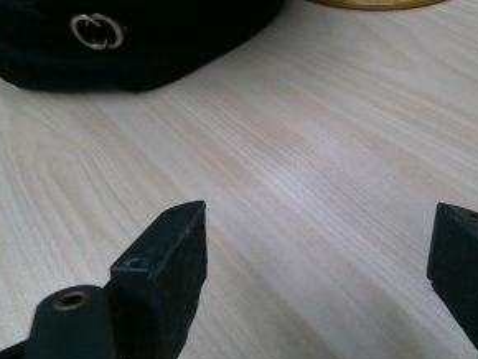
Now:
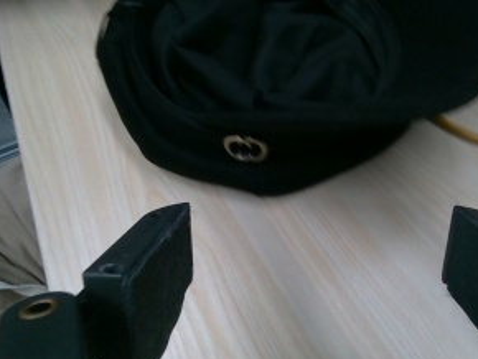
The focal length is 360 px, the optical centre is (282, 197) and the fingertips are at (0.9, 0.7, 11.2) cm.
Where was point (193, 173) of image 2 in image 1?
[56, 82]
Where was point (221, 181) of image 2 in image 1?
[89, 85]
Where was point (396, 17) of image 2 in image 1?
out of view
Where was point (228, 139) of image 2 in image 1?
[74, 21]
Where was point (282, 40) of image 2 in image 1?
out of view
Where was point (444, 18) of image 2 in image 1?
out of view
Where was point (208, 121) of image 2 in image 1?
[47, 2]
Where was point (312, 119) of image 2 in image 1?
out of view
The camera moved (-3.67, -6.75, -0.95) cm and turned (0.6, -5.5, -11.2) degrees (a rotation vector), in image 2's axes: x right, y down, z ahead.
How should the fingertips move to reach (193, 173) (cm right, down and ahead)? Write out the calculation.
Same point in image 1: (56, 82)
Lens distortion: small
Without the rotation = (56, 82) rotated by (-0.6, 5.5, 11.2) degrees = (126, 56)
Shift in y = 56 - 173 = -117 px
Pixels from centre = 56 - 197 = -141 px
Depth = (focal length * move down - pixels from centre * move ahead) / shift = (360 * (-6.75) - (-141) * (-0.95)) / (-117) = (-2430 - 133.95) / (-117) = -2563.95 / (-117) = 21.9 cm
Right of the camera = (x - centre x) * depth / focal length = (193 - 282) * 21.9 / 360 = -5.4 cm
Down from the camera = (y - centre y) * depth / focal length = (173 - 197) * 21.9 / 360 = -1.5 cm
Offset = (right, down, depth) - fingertips = (-5.4, -1.5, 21.9) - (0.9, 0.7, 11.2) = (-6.3, -2.2, 10.7) cm
Would the fingertips close on that exact spot? no
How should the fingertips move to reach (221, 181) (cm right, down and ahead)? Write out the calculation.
Same point in image 1: (89, 85)
Lens distortion: small
Without the rotation = (89, 85) rotated by (-0.6, 5.5, 11.2) degrees = (155, 63)
Shift in y = 63 - 181 = -118 px
Pixels from centre = 63 - 197 = -134 px
Depth = (focal length * move down - pixels from centre * move ahead) / shift = (360 * (-6.75) - (-134) * (-0.95)) / (-118) = (-2430 - 127.3) / (-118) = -2557.3 / (-118) = 21.7 cm
Right of the camera = (x - centre x) * depth / focal length = (221 - 282) * 21.7 / 360 = -3.7 cm
Down from the camera = (y - centre y) * depth / focal length = (181 - 197) * 21.7 / 360 = -1.0 cm
Offset = (right, down, depth) - fingertips = (-3.7, -1.0, 21.7) - (0.9, 0.7, 11.2) = (-4.6, -1.7, 10.5) cm
Would the fingertips close on that exact spot? no
